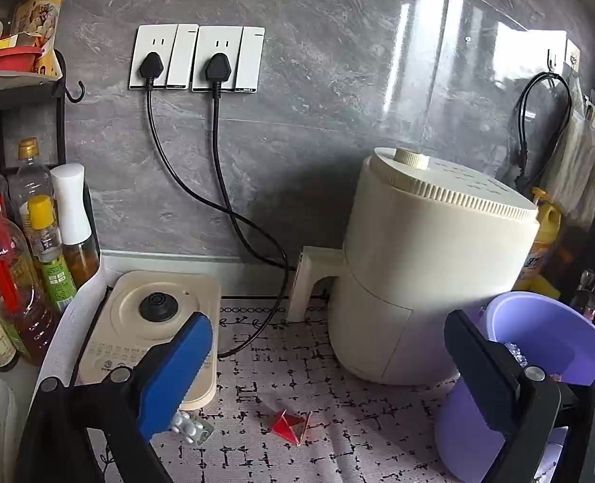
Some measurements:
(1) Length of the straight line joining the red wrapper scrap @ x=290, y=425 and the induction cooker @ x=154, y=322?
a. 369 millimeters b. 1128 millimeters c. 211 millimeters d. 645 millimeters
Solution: c. 211 millimeters
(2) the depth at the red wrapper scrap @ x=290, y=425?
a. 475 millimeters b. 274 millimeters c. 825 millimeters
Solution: b. 274 millimeters
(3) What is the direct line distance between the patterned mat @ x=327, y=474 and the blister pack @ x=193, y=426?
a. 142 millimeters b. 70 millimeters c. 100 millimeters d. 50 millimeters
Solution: a. 142 millimeters
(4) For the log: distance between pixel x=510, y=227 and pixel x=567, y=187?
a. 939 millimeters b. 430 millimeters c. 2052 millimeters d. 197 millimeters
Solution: b. 430 millimeters
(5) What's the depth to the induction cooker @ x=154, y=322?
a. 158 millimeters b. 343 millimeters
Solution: b. 343 millimeters
